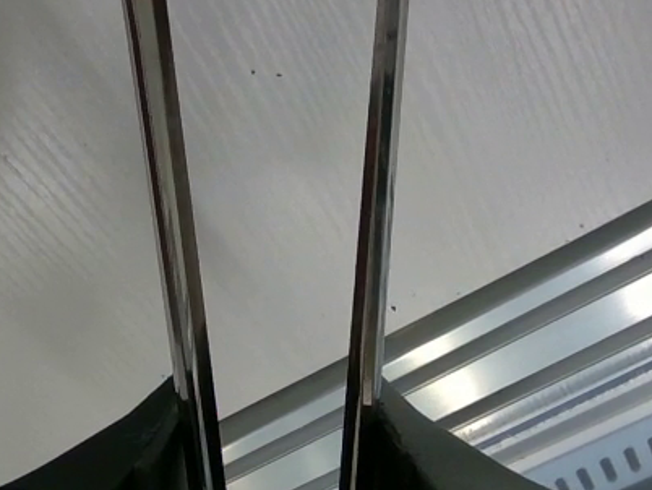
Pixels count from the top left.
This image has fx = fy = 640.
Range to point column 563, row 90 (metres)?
0.209 metres from the camera.
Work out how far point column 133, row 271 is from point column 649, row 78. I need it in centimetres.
It's about 18.0 centimetres.
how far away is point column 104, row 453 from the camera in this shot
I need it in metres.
Estimated at 0.088 metres.
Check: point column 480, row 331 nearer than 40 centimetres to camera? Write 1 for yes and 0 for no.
1
